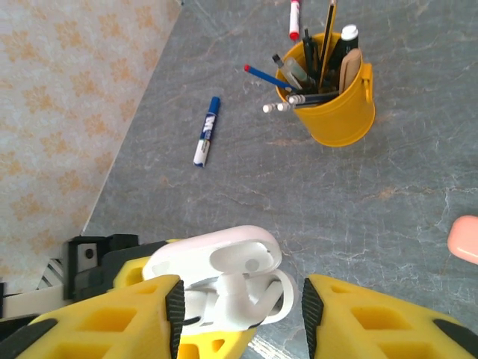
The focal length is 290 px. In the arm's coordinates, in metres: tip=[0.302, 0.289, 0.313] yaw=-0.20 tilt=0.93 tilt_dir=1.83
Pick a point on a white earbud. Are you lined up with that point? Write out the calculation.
White earbud: pixel (236, 313)
Spot straight below the gripper: (289, 285)
Offset right in the picture ≈ -0.016 m
Offset up in the picture ≈ -0.010 m
Picture right, in the arm's axes = (cos(yaw), sin(yaw)) = (cos(-0.20), sin(-0.20)) = (0.980, -0.199)
Picture up, in the arm's axes = (-sin(yaw), cos(yaw)) = (0.199, 0.980)
Move = offset right · picture right + offset up · picture up = -0.016 · (0.980, -0.199) + (-0.010) · (0.199, 0.980) = (-0.018, -0.007) m
New position = tip + move = (0.302, 0.289) + (-0.018, -0.007) = (0.284, 0.282) m
Distance to move = √((-0.018)² + (-0.007)²) = 0.019 m
Lined up (within 0.02 m)? 0.019 < 0.02, so yes
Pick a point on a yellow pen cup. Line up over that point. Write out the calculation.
Yellow pen cup: pixel (337, 123)
Spot straight below the gripper: (289, 285)
Offset right in the picture ≈ -0.005 m (measured parallel to the ground, though from here the point appears right of the landing spot)
Offset up in the picture ≈ 0.175 m
Picture right, in the arm's axes = (cos(yaw), sin(yaw)) = (cos(-0.20), sin(-0.20)) = (0.980, -0.199)
Picture up, in the arm's axes = (-sin(yaw), cos(yaw)) = (0.199, 0.980)
Move = offset right · picture right + offset up · picture up = -0.005 · (0.980, -0.199) + 0.175 · (0.199, 0.980) = (0.030, 0.172) m
New position = tip + move = (0.302, 0.289) + (0.030, 0.172) = (0.332, 0.461) m
Distance to move = √(0.030² + 0.172²) = 0.175 m
Lined up before moving (within 0.02 m)? 0.175 ≥ 0.02, so no
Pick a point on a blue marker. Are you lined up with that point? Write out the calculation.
Blue marker: pixel (208, 127)
Spot straight below the gripper: (289, 285)
Offset right in the picture ≈ -0.229 m
Offset up in the picture ≈ 0.257 m
Picture right, in the arm's axes = (cos(yaw), sin(yaw)) = (cos(-0.20), sin(-0.20)) = (0.980, -0.199)
Picture up, in the arm's axes = (-sin(yaw), cos(yaw)) = (0.199, 0.980)
Move = offset right · picture right + offset up · picture up = -0.229 · (0.980, -0.199) + 0.257 · (0.199, 0.980) = (-0.173, 0.297) m
New position = tip + move = (0.302, 0.289) + (-0.173, 0.297) = (0.129, 0.586) m
Distance to move = √((-0.173)² + 0.297²) = 0.344 m
Lined up (within 0.02 m)? 0.344 ≥ 0.02, so no
